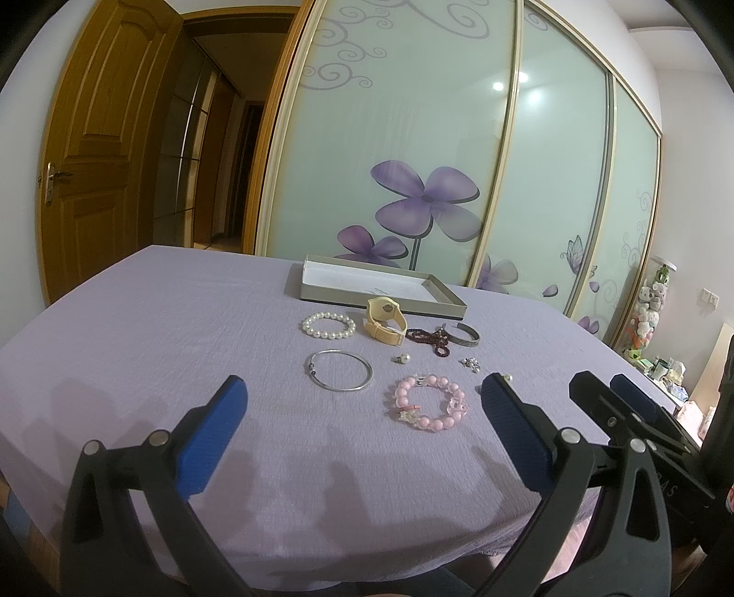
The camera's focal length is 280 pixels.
Measured from the camera, pixel (x=410, y=241) is 1012 millimeters away.
In camera coordinates, pixel (x=201, y=466) has a depth of 64 millimeters.
Of pixel (x=382, y=358) and pixel (x=257, y=389), nearest the camera position is pixel (x=257, y=389).
As the crow flies, pixel (x=223, y=433) to pixel (x=563, y=332) is 736 millimeters.
Taking depth into account, pixel (x=201, y=466) and pixel (x=410, y=241) are 1007 millimeters apart.
Seen from the camera, of pixel (x=211, y=415) and pixel (x=563, y=332) the further one is pixel (x=563, y=332).
